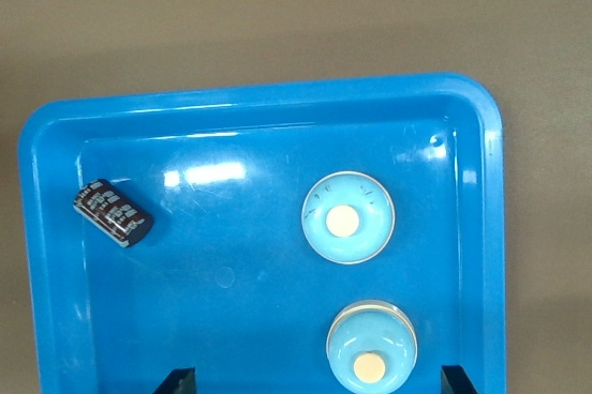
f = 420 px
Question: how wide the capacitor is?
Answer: Around 2.8 cm.

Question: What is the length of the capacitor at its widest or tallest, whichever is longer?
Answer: Around 5.2 cm.

